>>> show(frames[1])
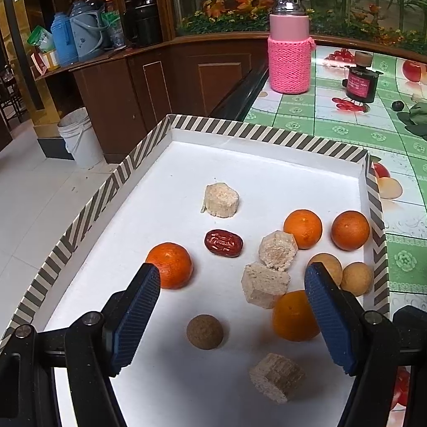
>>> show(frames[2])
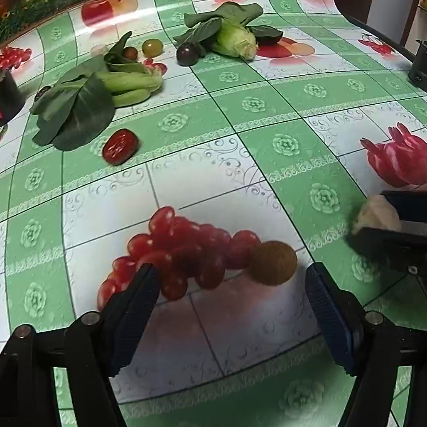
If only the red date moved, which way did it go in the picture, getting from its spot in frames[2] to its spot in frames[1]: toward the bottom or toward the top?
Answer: Toward the bottom
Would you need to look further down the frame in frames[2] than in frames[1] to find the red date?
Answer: No
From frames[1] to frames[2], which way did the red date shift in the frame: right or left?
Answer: Left
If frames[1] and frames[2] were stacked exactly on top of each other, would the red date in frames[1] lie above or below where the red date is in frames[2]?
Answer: Below
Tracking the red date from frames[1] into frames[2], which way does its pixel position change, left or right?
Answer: Left
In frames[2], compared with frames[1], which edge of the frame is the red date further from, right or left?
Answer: Right
